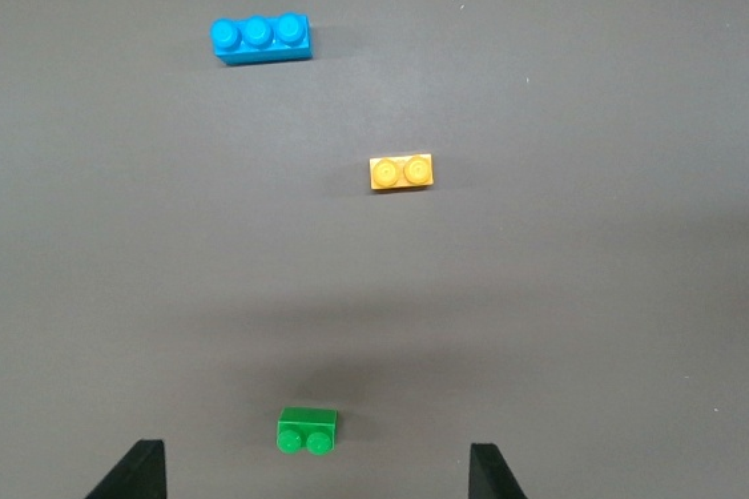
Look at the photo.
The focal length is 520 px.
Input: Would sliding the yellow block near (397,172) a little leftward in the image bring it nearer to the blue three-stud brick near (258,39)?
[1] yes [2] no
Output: 1
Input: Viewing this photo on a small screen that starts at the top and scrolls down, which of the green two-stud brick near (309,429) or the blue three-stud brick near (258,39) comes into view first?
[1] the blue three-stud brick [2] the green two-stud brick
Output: 1
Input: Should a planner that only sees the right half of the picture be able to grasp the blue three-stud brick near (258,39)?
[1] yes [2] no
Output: 2
